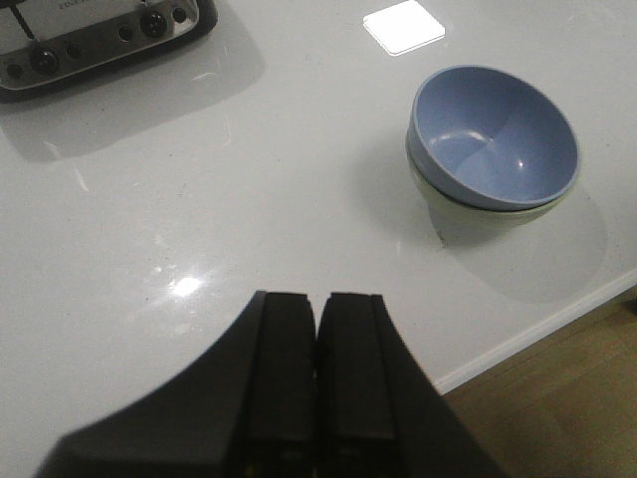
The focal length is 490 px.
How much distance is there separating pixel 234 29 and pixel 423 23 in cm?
22.2

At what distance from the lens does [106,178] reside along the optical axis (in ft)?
1.528

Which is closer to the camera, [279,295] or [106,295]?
[279,295]

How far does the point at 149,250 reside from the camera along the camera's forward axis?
416mm

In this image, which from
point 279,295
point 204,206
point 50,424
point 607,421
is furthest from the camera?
point 607,421

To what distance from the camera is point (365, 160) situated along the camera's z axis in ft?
1.495

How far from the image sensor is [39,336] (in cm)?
37.9

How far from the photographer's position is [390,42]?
1.805 feet

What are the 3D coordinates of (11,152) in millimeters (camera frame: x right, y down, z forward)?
(-309, -64, 494)

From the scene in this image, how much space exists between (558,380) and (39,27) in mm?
1072

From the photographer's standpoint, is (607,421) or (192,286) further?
(607,421)

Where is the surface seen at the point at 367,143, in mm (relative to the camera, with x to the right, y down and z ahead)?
(46, -70, 468)

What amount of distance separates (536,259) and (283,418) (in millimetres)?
359

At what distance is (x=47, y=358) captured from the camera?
36.9cm

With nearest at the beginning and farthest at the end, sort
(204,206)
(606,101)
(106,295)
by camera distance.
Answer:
1. (106,295)
2. (204,206)
3. (606,101)

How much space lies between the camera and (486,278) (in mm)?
381

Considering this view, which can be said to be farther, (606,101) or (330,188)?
(606,101)

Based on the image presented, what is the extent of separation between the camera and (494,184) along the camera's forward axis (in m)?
0.414

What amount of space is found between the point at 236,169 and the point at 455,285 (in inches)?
8.79

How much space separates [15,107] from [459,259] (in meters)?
0.487

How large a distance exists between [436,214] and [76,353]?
305 millimetres

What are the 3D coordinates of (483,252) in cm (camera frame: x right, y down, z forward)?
(13.2, 2.9, 39.4)

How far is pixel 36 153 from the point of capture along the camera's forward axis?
0.490 meters
